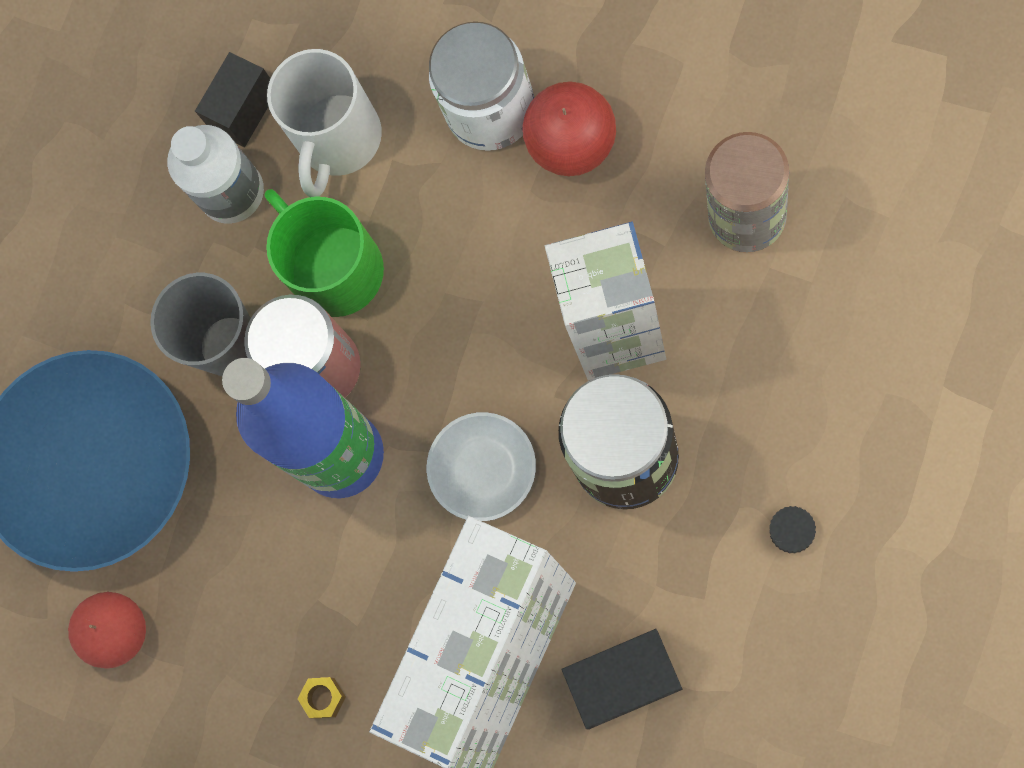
Q: Work out how far the box at x=606, y=300 is from the camera's viewpoint.
A: The photo places the box at x=606, y=300 at a depth of 4.4 feet.
Q: How do the surface at x=544, y=579 and the bowl at x=88, y=460 compare, which is closer to the camera?
A: Depth-wise, of the surface at x=544, y=579 and the bowl at x=88, y=460, the nearer is the surface at x=544, y=579.
Q: How far is the nut at x=309, y=692 from me, looking through this camera?
A: Measured from the camera, the nut at x=309, y=692 is 4.9 feet away.
Q: How much distance lies between the surface at x=544, y=579 and the cap at x=792, y=529, point to point?
A: Between the surface at x=544, y=579 and the cap at x=792, y=529, the distance is 0.8 feet.
